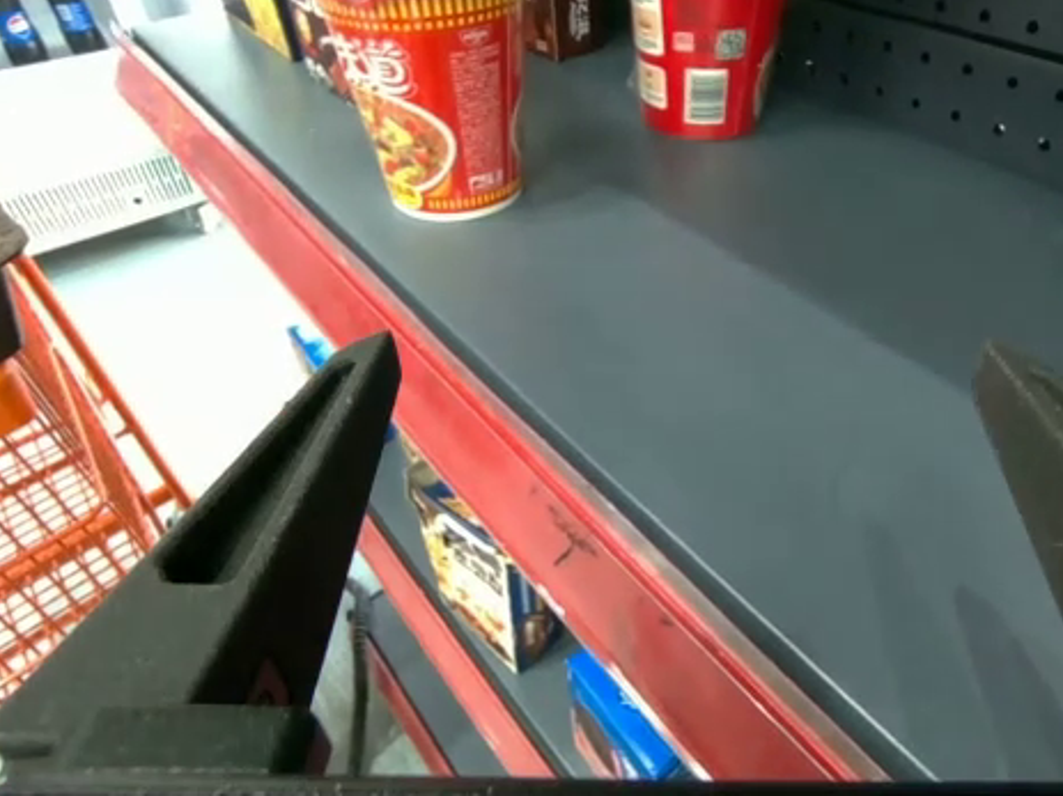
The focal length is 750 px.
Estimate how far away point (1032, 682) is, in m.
0.201
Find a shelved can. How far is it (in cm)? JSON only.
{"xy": [703, 12], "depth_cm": 39.2}
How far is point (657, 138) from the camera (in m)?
0.444
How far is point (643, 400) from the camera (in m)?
0.281
